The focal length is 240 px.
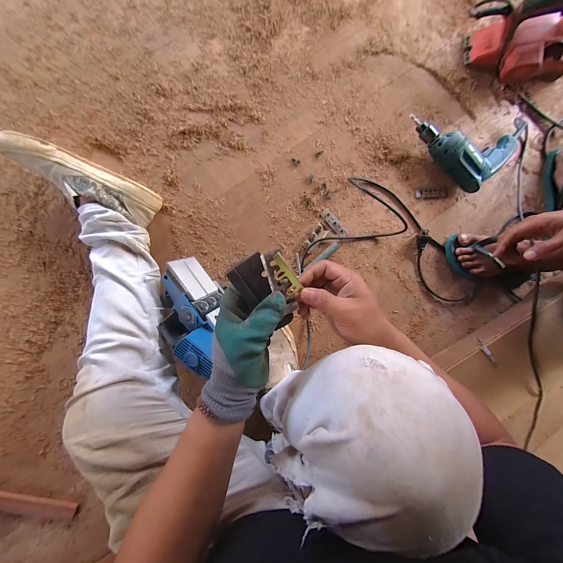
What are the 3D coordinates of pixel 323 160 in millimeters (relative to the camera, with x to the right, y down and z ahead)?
(101, -293, 584)

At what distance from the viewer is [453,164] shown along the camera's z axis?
22.35 inches

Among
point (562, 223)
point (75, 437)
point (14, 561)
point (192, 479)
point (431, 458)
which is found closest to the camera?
point (431, 458)

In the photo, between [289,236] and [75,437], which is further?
[289,236]

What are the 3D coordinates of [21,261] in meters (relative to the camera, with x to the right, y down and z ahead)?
(-0.548, -0.042, 0.510)

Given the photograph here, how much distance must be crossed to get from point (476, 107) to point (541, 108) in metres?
0.175

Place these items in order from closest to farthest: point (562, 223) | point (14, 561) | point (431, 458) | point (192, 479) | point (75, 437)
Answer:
point (431, 458)
point (192, 479)
point (75, 437)
point (562, 223)
point (14, 561)

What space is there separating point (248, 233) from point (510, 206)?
2.182 feet

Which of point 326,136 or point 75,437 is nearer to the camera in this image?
point 75,437

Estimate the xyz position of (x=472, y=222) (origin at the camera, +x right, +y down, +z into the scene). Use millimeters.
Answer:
(492, -151, 623)

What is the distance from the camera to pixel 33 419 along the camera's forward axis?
1.686ft

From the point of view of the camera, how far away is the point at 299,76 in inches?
22.45

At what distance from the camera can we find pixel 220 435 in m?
0.270

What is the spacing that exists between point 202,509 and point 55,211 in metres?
0.619

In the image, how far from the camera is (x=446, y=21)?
23.41 inches

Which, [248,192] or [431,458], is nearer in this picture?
[431,458]

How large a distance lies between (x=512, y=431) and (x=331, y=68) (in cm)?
103.6

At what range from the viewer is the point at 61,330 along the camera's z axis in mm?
523

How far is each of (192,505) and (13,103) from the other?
31.85 inches

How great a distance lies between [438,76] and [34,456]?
49.85 inches

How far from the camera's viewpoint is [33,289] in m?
0.513

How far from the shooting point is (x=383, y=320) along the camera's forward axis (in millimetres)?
296

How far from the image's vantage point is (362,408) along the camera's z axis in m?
0.181
